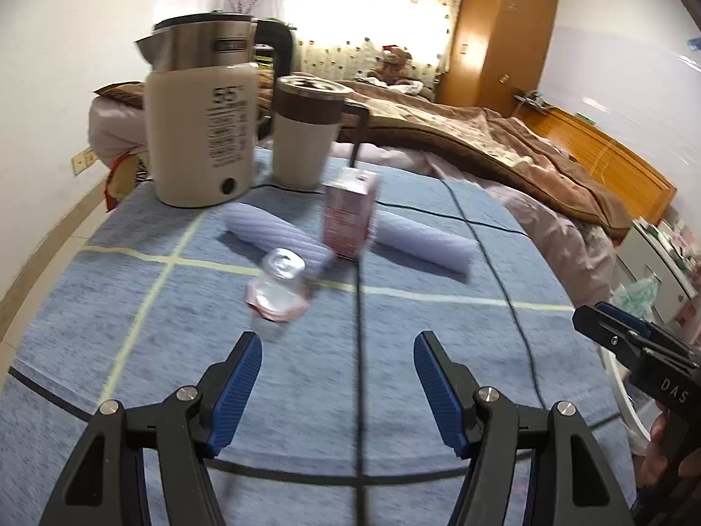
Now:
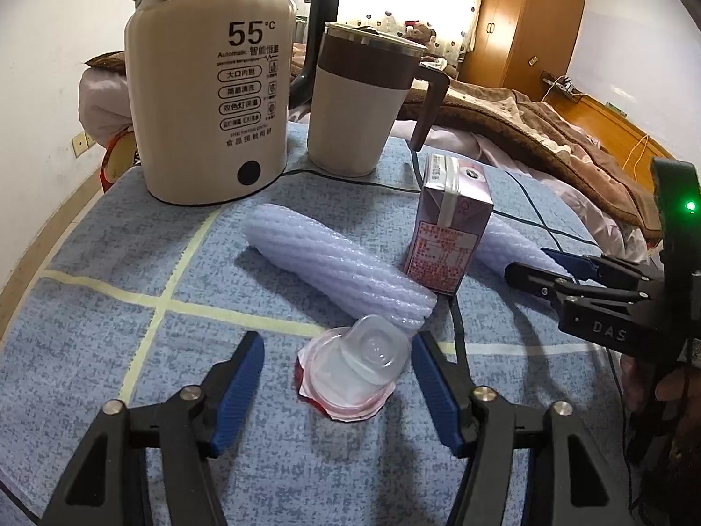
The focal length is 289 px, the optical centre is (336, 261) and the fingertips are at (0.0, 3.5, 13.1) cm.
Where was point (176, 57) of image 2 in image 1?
[180, 110]
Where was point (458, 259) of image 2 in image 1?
[350, 231]
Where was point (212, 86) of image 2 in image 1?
[203, 129]
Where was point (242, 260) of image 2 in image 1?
[221, 238]
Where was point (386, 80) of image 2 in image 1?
[322, 119]
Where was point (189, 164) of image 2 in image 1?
[188, 179]
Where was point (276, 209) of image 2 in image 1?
[244, 206]
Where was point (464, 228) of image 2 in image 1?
[349, 210]
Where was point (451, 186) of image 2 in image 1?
[339, 183]
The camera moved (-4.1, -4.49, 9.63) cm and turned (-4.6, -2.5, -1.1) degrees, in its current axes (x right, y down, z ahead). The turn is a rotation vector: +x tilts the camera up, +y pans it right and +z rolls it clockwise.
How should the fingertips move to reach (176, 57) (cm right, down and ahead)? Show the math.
Same point in image 1: (180, 110)
Lens distortion: too large to triangulate
Estimated depth: about 12.2 cm
Right of the camera: about -9.7 cm
Down from the camera: about -12.4 cm
From the fingertips = (right, down, depth) - fingertips = (-9.7, -12.4, 12.2) - (0.0, 3.5, 13.1) = (-9.7, -15.9, -0.9) cm
Is that point where the fingertips would close? no
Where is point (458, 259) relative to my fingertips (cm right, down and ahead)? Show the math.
Same point in image 1: (350, 231)
Lens distortion: too large to triangulate
Estimated depth: about 14.7 cm
Right of the camera: about 6.7 cm
Down from the camera: about -0.1 cm
From the fingertips = (right, down, depth) - fingertips = (6.7, -0.1, 14.7) - (0.0, 3.5, 13.1) = (6.7, -3.6, 1.6) cm
Is that point where the fingertips would close? no
